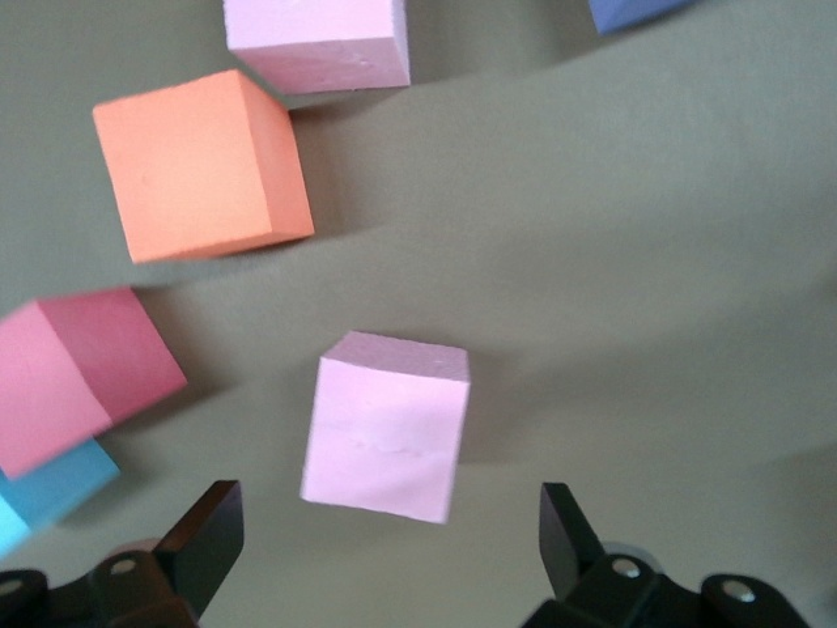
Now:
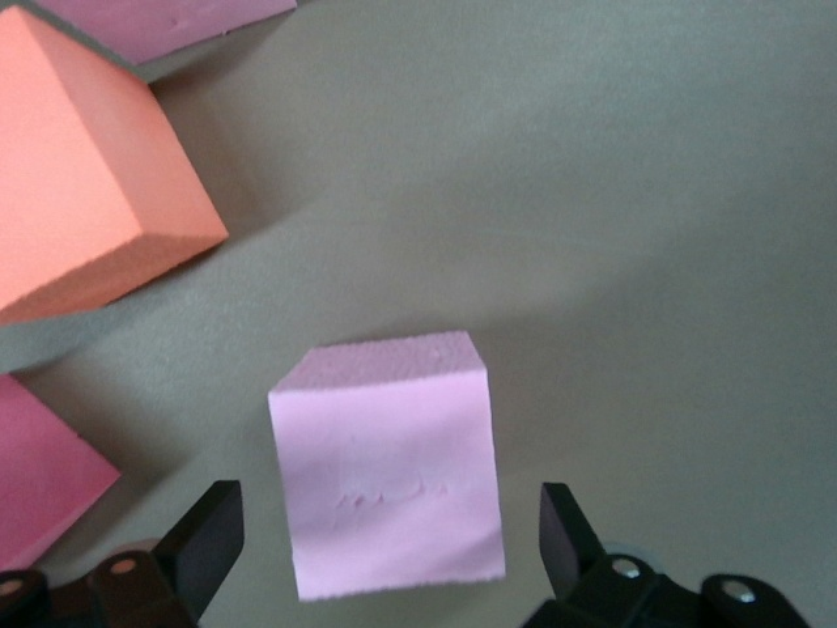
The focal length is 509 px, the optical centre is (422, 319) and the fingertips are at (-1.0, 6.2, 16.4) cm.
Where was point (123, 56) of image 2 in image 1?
[278, 91]
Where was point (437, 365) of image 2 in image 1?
[437, 370]
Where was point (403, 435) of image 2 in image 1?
[401, 410]
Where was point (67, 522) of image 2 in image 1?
[148, 403]
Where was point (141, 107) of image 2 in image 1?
[283, 133]
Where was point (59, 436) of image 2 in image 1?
[154, 343]
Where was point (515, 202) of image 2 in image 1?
[528, 267]
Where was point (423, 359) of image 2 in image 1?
[429, 362]
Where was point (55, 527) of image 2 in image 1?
[142, 403]
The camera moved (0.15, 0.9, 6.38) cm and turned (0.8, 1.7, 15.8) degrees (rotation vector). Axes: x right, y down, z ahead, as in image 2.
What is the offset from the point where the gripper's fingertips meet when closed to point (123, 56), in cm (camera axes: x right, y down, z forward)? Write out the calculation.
In image 1: (278, 91)
Lens distortion: small
Corrected for the turn = (278, 91) rotated by (-0.8, -1.7, -15.8) degrees = (206, 147)
Parallax in y = 147 - 56 = 91 px
Pixels from centre = 147 - 319 = -172 px
Depth = (focal length * move down - pixels from centre * move ahead) / parallax = (509 * 0.9 - (-172) * 6.38) / 91 = (458.1 - (-1097.36)) / 91 = 1555.46 / 91 = 17.1 cm
Right of the camera: about -10.2 cm
Down from the camera: about -9.0 cm
Offset = (right, down, depth) - fingertips = (-10.2, -9.0, 17.1) - (-1.0, 6.2, 16.4) = (-9.2, -15.2, 0.7) cm
Would the fingertips close on that exact spot? no
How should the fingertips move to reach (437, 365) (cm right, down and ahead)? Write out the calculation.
In image 1: (437, 370)
Lens distortion: small
Corrected for the turn = (437, 370) rotated by (-0.8, -1.7, -15.8) degrees = (436, 373)
Parallax in y = 373 - 365 = 8 px, too small to triangulate
Depth by eye: about 14.9 cm
Right of the camera = (x - centre x) * depth / focal length = (437 - 422) * 14.9 / 509 = 0.4 cm
Down from the camera = (y - centre y) * depth / focal length = (365 - 319) * 14.9 / 509 = 1.3 cm
Offset = (right, down, depth) - fingertips = (0.4, 1.3, 14.9) - (-1.0, 6.2, 16.4) = (1.4, -4.9, -1.5) cm
Would the fingertips close on that exact spot? no
